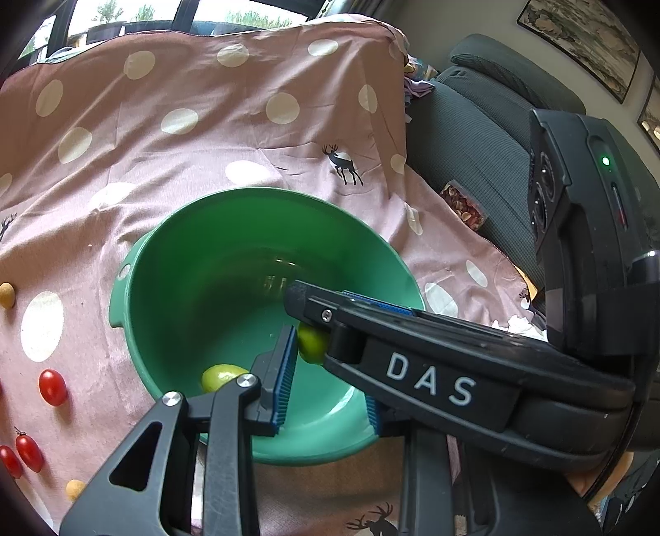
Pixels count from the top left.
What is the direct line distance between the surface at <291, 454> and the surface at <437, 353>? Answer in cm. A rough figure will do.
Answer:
Approximately 9 cm
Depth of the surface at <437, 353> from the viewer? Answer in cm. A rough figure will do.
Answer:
Approximately 4 cm
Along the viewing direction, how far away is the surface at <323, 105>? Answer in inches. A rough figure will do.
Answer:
Approximately 17 in
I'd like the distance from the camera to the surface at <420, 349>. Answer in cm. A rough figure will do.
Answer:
Approximately 5 cm
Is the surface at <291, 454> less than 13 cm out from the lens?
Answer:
Yes
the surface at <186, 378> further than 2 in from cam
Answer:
Yes
